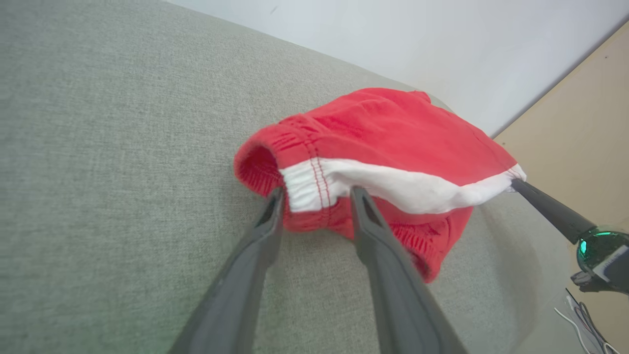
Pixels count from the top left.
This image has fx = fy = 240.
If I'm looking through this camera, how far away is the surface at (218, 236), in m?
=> 0.134
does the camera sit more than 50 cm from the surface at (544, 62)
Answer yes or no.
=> yes
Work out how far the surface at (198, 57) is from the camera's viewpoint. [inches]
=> 8.7
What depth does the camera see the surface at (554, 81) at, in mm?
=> 1014
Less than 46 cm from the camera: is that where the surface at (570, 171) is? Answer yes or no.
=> no
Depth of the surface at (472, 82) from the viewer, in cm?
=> 86.2
